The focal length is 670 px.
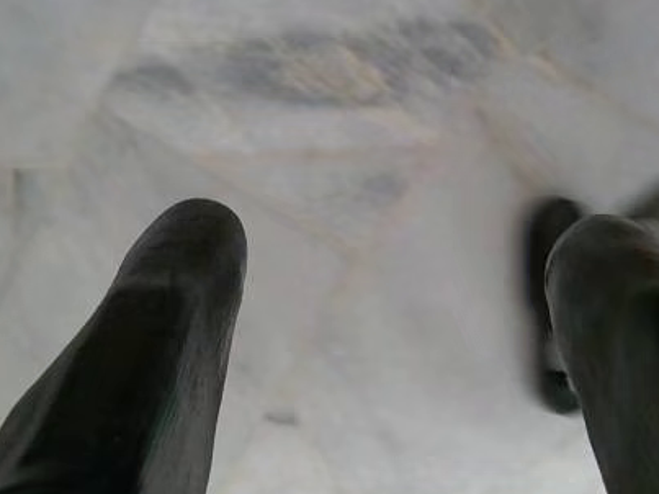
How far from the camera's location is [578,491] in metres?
0.64

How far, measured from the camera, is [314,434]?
0.69 metres

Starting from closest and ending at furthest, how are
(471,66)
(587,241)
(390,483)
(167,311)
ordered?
1. (167,311)
2. (587,241)
3. (471,66)
4. (390,483)

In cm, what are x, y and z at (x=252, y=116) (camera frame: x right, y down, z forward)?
(-7.7, -13.0, 66.5)

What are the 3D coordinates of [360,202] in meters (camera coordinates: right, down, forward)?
(0.030, -0.044, 0.651)

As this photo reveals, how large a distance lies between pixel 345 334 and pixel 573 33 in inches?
14.09

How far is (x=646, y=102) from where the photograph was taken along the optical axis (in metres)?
0.59

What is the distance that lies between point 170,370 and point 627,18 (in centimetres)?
63.3

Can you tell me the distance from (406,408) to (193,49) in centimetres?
41.7

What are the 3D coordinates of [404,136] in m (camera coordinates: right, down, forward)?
(0.072, -0.106, 0.636)

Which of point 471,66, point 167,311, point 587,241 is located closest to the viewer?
point 167,311

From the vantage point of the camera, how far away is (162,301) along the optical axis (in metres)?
0.07

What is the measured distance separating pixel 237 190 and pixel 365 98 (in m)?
0.16

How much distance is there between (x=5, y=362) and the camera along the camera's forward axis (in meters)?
0.78

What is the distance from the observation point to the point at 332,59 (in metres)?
0.64

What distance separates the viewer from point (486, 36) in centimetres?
61.2

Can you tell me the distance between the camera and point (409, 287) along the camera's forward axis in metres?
0.65

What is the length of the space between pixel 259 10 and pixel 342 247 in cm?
24.9

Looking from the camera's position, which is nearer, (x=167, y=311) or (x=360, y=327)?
(x=167, y=311)

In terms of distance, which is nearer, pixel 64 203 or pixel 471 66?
pixel 471 66

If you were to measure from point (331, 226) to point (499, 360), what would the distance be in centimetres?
20.8

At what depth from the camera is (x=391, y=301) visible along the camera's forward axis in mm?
656
